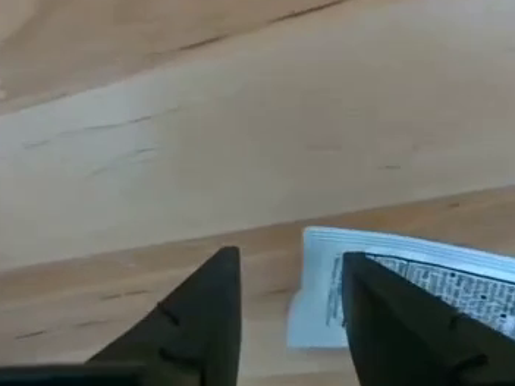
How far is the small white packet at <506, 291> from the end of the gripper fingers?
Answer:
It's 61 millimetres.
